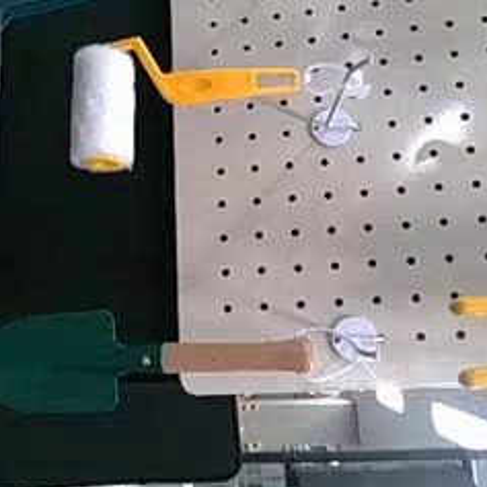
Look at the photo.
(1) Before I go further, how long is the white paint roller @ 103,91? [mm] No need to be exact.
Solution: I'd put the white paint roller @ 103,91 at 84 mm.
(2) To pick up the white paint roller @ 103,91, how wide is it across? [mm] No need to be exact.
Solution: I'd say 43 mm.
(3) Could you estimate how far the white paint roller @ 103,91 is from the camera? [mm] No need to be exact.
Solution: 297 mm from the camera.
